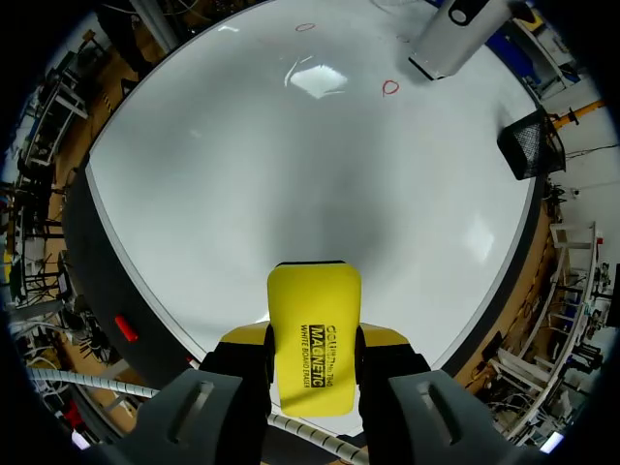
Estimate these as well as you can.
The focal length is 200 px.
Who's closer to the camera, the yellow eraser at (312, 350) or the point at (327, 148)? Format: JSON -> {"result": "yellow eraser at (312, 350)"}
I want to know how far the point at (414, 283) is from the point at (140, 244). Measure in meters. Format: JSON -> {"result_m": 0.283}
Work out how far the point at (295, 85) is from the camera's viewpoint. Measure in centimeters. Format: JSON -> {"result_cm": 17.1}
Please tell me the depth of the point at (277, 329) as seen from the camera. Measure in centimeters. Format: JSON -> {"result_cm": 9.4}
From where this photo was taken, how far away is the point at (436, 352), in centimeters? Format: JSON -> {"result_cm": 17.4}
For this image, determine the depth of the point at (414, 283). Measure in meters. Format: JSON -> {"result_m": 0.172}
